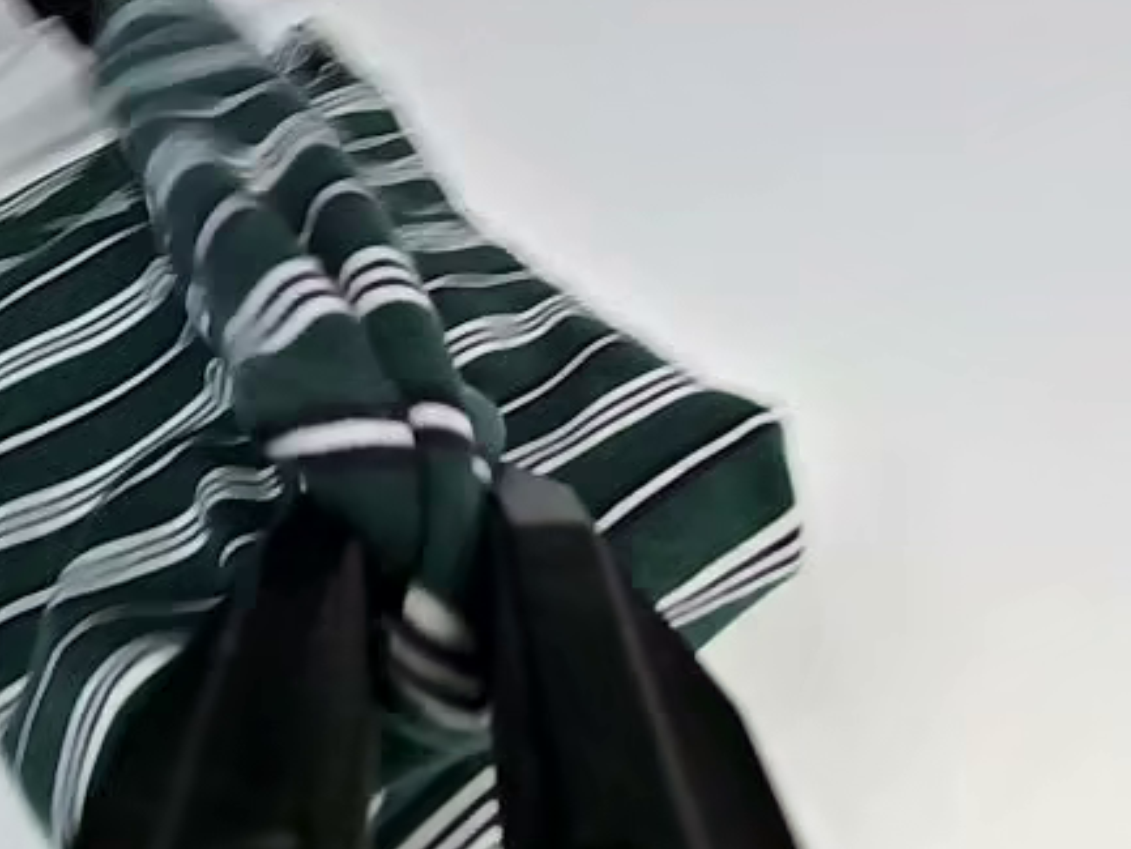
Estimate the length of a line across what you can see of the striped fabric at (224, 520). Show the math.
True size ≈ 14.9 cm
Edges: (16, 772), (470, 225)
Size in the image = sqrt((470 - 16)^2 + (772 - 225)^2) = 711 px
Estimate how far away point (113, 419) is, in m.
0.189
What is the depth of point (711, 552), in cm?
12.9
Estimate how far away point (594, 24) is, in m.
0.239
